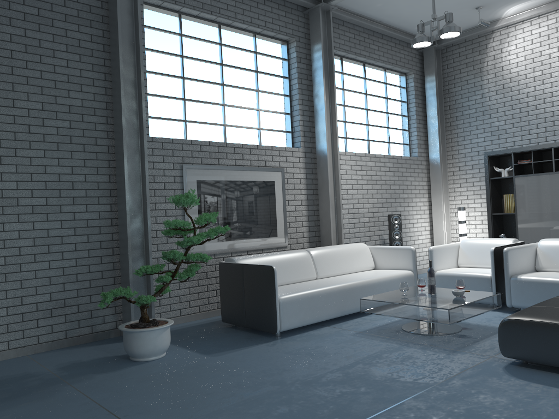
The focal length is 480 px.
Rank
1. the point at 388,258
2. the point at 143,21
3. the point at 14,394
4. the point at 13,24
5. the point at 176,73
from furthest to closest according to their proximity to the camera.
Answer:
the point at 388,258 → the point at 176,73 → the point at 143,21 → the point at 13,24 → the point at 14,394

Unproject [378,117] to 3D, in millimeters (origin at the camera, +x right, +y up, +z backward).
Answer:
(1625, 1517, -7985)

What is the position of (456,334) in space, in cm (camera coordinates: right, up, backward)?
(153, -108, -417)

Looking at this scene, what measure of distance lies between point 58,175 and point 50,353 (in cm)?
159

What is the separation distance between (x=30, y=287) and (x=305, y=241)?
3395 mm

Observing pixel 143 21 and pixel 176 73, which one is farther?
pixel 176 73

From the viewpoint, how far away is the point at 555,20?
7.13m

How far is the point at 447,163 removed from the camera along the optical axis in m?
8.41

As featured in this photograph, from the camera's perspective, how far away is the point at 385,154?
26.5 ft

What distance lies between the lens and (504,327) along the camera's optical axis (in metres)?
3.29

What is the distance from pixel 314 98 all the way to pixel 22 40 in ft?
11.7

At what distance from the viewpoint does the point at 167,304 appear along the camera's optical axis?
5.12 metres

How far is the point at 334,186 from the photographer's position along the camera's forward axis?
6.60m

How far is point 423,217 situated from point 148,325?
5.78 meters

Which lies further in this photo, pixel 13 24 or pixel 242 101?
pixel 242 101

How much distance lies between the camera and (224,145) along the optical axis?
5.69 meters

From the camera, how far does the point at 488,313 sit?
193 inches

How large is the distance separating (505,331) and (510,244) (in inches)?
92.7

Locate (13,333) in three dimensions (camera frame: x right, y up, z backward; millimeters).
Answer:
(-2277, -1060, -4151)

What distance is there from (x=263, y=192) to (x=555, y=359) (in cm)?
373

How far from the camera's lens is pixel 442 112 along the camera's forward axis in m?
8.42

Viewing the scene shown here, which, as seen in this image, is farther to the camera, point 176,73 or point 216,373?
point 176,73

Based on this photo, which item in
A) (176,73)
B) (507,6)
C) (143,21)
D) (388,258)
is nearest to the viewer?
(143,21)
